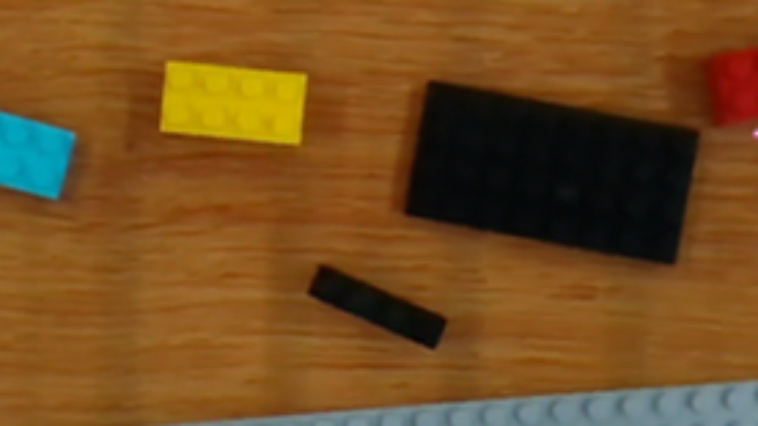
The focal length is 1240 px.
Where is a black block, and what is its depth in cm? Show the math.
Location: (567, 177)
Opposite edges: (419, 148), (689, 199)
Span in pixels = sqrt((689 - 419)^2 + (199 - 148)^2) = 275 px
Actual span: about 6.3 cm
Depth = focal length * actual span / span in pixels = 1240 * 6.3 / 275 = 28.4 cm
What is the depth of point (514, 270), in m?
0.290
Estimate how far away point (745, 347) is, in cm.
29.0
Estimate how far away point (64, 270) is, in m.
0.291
